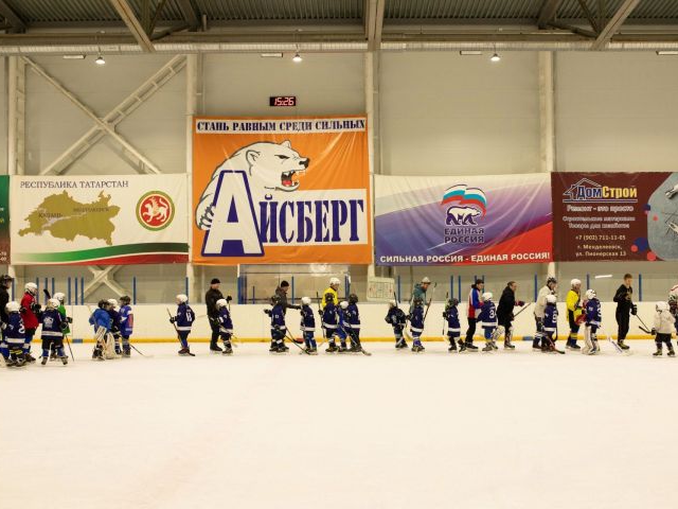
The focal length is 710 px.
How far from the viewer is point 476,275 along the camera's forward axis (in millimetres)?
21939

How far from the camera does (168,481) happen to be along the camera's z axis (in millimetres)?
4371

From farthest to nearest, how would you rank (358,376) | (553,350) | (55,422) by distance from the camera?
(553,350) → (358,376) → (55,422)

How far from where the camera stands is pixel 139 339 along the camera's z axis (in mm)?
19132

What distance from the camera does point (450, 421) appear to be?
6348 mm

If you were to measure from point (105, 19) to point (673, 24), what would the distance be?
56.9ft

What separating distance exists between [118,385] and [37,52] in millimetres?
10894

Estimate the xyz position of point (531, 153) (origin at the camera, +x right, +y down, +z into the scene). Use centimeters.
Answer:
(601, -316, 2219)

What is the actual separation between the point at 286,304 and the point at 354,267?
6.87 meters

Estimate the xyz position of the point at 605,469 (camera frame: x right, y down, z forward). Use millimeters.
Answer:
(1734, 1396, 4623)

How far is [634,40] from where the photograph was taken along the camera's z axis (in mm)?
16771

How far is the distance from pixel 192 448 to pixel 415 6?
17.9 metres

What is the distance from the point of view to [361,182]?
21084 mm

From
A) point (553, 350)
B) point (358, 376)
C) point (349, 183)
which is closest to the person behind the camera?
point (358, 376)

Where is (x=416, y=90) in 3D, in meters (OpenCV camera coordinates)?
(2.43, -5.11, 22.14)

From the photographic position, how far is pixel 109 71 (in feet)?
72.2

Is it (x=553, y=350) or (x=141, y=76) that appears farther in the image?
(x=141, y=76)

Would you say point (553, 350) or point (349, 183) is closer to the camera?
point (553, 350)

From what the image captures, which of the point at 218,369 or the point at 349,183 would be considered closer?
the point at 218,369

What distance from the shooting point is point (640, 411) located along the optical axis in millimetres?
6776

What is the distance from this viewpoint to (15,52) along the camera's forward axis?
16.9 meters

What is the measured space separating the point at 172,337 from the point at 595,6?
48.6 ft

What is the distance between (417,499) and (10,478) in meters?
2.55
